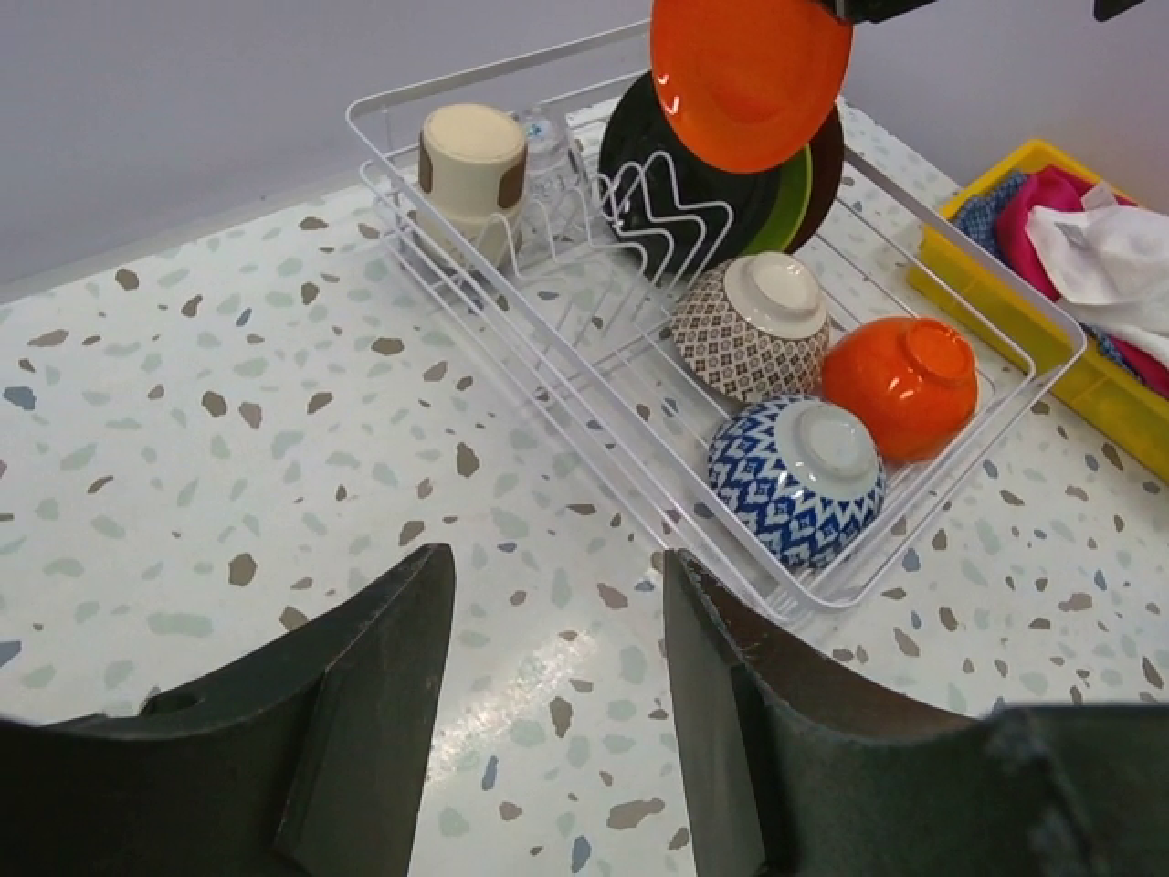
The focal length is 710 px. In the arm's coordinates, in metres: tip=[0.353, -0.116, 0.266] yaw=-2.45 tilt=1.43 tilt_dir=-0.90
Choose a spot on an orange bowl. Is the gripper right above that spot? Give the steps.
Orange bowl: pixel (899, 373)
Spot straight below the gripper: (486, 770)
Offset right in the picture: about 0.248 m
Offset up in the picture: about 0.236 m
Picture right, in the arm's axes = (cos(yaw), sin(yaw)) = (cos(-2.45), sin(-2.45)) = (-0.770, -0.638)
Picture up, in the arm's axes = (-sin(yaw), cos(yaw)) = (0.638, -0.770)
Move = offset right * picture right + offset up * picture up = 0.248 * (-0.770, -0.638) + 0.236 * (0.638, -0.770) = (-0.040, -0.340) m
Goal = tip + move = (0.353, -0.116) + (-0.040, -0.340) = (0.313, -0.456) m
Length of the move = sqrt((-0.040)^2 + (-0.340)^2) = 0.342 m
Lined up (within 0.02 m)? 0.342 >= 0.02, so no
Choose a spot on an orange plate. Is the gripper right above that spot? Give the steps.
Orange plate: pixel (749, 72)
Spot straight below the gripper: (486, 770)
Offset right in the picture: about 0.114 m
Offset up in the picture: about 0.348 m
Picture right, in the arm's axes = (cos(yaw), sin(yaw)) = (cos(-2.45), sin(-2.45)) = (-0.770, -0.638)
Picture up, in the arm's axes = (-sin(yaw), cos(yaw)) = (0.638, -0.770)
Move = offset right * picture right + offset up * picture up = 0.114 * (-0.770, -0.638) + 0.348 * (0.638, -0.770) = (0.134, -0.341) m
Goal = tip + move = (0.353, -0.116) + (0.134, -0.341) = (0.487, -0.457) m
Length of the move = sqrt(0.134^2 + (-0.341)^2) = 0.366 m
Lined up (within 0.02 m)? 0.366 >= 0.02, so no
